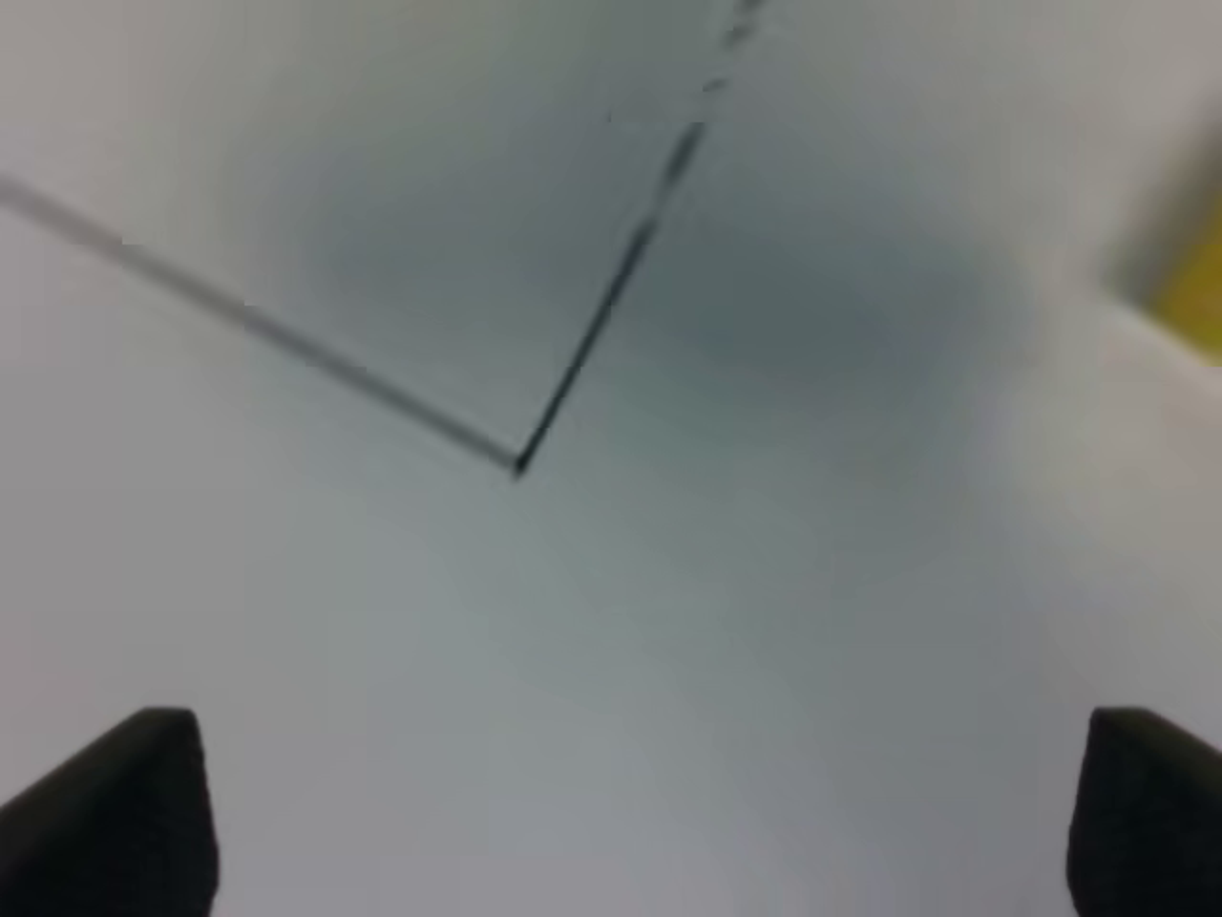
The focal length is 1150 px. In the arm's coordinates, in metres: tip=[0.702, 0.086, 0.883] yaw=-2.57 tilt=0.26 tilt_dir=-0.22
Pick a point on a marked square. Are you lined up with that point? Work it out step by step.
Marked square: at (520, 467)
Spot straight below the gripper: (734, 504)
Gap right in the picture ≈ -0.043 m
Gap up in the picture ≈ 0.006 m
Picture right, in the arm's axes = (cos(yaw), sin(yaw)) = (cos(-2.57), sin(-2.57)) = (-0.841, -0.541)
Picture up, in the arm's axes = (-sin(yaw), cos(yaw)) = (0.541, -0.841)
Move = gap right × picture right + gap up × picture up = -0.043 × (-0.841, -0.541) + 0.006 × (0.541, -0.841) = (0.039, 0.018) m
New position = tip + move = (0.702, 0.086) + (0.039, 0.018) = (0.741, 0.104) m
Distance to move = √(0.039² + 0.018²) = 0.043 m
Lined up (within 0.02 m)? 0.043 ≥ 0.02, so no
